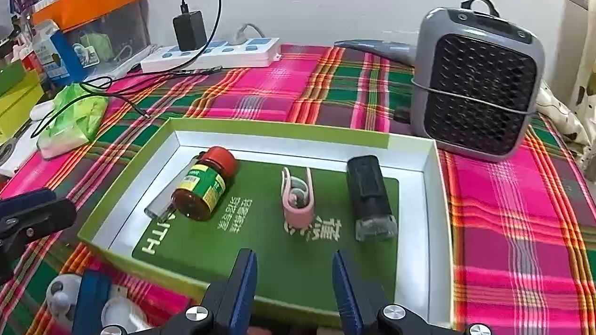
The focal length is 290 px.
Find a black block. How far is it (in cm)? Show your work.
Pixel: (370, 194)
Endpoints: (350, 201), (388, 195)
Size in pixels = √((388 - 350)² + (201 - 195)²) = 38 px
Physical size ≈ 2.6 cm
Depth = focal length × physical size / size in pixels = 290 × 2.6 / 38 = 19.8 cm
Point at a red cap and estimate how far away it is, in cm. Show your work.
Pixel: (221, 160)
Endpoints: (207, 150), (236, 171)
Size in pixels = √((236 - 207)² + (171 - 150)²) = 36 px
Physical size ≈ 2.8 cm
Depth = focal length × physical size / size in pixels = 290 × 2.8 / 36 = 22.6 cm
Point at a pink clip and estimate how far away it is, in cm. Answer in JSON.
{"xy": [297, 199], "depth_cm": 20.6}
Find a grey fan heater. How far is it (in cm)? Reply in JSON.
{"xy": [477, 95], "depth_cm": 19.6}
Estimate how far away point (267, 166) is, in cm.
24.8
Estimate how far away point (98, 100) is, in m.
0.356
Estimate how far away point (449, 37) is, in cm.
17.7
